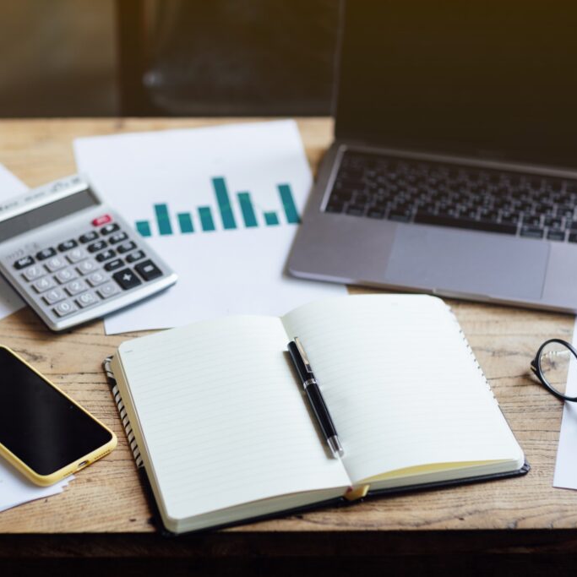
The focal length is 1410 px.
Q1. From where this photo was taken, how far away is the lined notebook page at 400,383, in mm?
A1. 961

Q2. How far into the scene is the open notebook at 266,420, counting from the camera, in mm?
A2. 942

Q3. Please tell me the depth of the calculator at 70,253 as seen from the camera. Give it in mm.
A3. 1068

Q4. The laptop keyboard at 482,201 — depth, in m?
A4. 1.135

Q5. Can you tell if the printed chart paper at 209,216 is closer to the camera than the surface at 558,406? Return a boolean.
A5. false

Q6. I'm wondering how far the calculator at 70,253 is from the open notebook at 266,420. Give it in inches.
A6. 8.9

